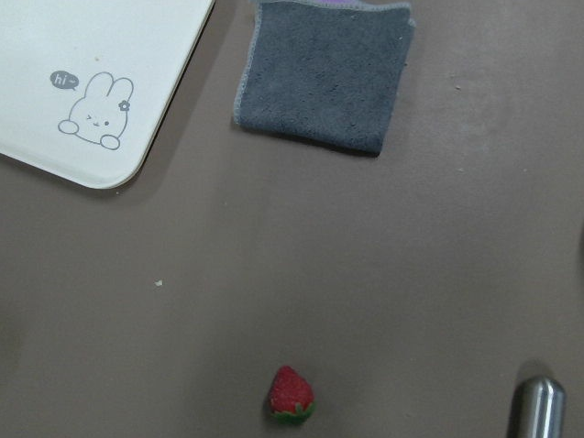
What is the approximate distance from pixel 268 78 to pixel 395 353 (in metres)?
0.232

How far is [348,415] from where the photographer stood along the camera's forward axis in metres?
0.299

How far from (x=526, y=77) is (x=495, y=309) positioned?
0.181 metres

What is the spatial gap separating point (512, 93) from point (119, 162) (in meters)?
0.318

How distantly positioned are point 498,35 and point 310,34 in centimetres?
15.0

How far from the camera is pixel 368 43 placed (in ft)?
1.104

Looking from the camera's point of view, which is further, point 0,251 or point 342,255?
point 0,251

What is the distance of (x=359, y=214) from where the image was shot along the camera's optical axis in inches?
12.75

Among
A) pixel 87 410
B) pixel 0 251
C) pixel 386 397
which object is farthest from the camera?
pixel 0 251

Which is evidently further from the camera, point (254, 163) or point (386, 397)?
point (254, 163)

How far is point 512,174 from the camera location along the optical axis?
317 mm

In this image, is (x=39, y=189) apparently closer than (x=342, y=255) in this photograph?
No

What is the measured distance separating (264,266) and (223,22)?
0.700 feet

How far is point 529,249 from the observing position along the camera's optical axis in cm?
30.6

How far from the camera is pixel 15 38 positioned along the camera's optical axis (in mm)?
384

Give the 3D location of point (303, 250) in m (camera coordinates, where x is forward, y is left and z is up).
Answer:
(0.324, -0.009, -0.024)

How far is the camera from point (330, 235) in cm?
32.3

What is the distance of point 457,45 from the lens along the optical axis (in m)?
0.339

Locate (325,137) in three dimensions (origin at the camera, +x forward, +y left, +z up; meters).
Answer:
(0.327, -0.025, 0.063)

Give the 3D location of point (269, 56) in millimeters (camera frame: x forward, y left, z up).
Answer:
(345, 19, 133)

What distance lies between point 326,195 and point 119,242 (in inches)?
6.68

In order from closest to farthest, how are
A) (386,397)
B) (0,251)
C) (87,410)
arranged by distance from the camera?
1. (386,397)
2. (87,410)
3. (0,251)

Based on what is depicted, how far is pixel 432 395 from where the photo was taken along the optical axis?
296 mm
